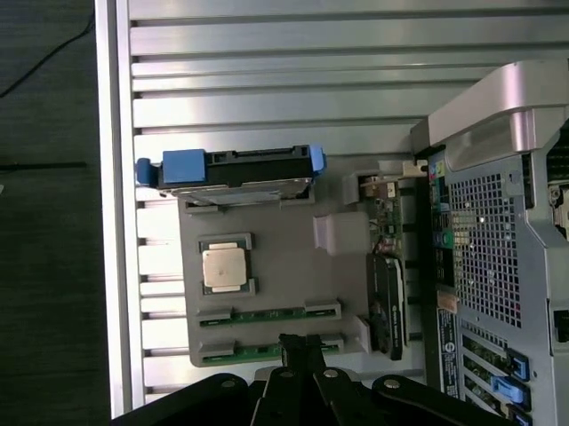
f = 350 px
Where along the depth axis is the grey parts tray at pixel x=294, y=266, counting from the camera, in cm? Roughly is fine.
The grey parts tray at pixel x=294, y=266 sits about 37 cm away.
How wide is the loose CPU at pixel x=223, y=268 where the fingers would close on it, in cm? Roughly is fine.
Somewhere near 4 cm.
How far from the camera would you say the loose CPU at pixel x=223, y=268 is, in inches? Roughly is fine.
It's 14 in away.
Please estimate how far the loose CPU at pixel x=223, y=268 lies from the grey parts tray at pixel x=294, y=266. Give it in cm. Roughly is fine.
Approximately 7 cm.
